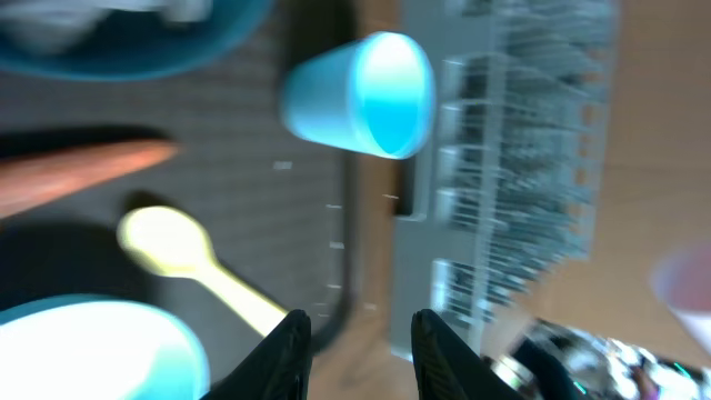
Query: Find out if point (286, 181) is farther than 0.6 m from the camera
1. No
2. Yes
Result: 1
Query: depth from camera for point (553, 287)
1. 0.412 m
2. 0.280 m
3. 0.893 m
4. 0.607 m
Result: 3
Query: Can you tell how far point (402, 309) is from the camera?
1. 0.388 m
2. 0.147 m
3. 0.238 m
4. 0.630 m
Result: 1
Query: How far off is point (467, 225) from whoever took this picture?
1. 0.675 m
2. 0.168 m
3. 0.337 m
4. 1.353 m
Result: 3
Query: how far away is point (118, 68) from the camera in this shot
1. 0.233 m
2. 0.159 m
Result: 2
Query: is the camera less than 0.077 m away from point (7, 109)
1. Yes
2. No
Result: 2
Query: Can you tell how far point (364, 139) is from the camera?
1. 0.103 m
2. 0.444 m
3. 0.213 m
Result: 3
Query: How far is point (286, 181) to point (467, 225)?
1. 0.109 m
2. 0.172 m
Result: 2
